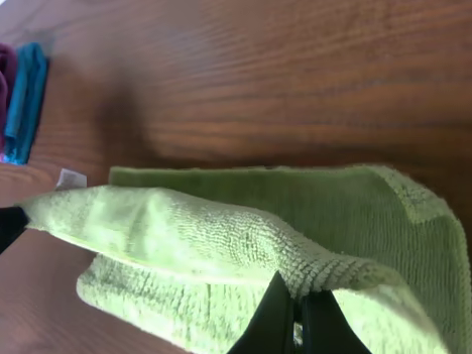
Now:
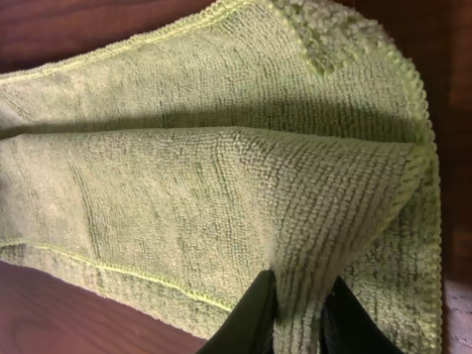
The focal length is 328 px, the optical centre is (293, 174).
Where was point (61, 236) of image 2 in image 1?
[159, 294]
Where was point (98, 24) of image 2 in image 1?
[232, 147]
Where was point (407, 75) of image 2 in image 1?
[455, 224]
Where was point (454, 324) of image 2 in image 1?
out of view
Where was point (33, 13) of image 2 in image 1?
[179, 129]
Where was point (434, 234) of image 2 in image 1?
[468, 325]
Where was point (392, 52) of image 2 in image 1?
[446, 211]
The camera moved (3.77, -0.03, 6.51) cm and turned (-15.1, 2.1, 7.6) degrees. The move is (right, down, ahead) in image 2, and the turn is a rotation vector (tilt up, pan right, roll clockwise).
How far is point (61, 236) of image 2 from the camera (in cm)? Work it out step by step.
Match in image 1: (159, 294)
Lens distortion: small
Corrected for the turn = (159, 294) rotated by (15.1, -2.1, -7.6) degrees = (165, 220)
Parallax in x = 165 - 61 = 104 px
Pixels from centre = 165 - 293 = -128 px
Depth = (focal length * move right - pixels from centre * move ahead) / parallax = (328 * 3.77 - (-128) * 6.51) / 104 = (1236.56 - (-833.28)) / 104 = 2069.84 / 104 = 19.9 cm
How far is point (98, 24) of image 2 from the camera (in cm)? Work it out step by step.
Match in image 1: (232, 147)
Lens distortion: small
Corrected for the turn = (232, 147) rotated by (15.1, -2.1, -7.6) degrees = (206, 66)
Parallax in x = 206 - 98 = 108 px
Pixels from centre = 206 - 293 = -87 px
Depth = (focal length * move right - pixels from centre * move ahead) / parallax = (328 * 3.77 - (-87) * 6.51) / 108 = (1236.56 - (-566.37)) / 108 = 1802.93 / 108 = 16.7 cm
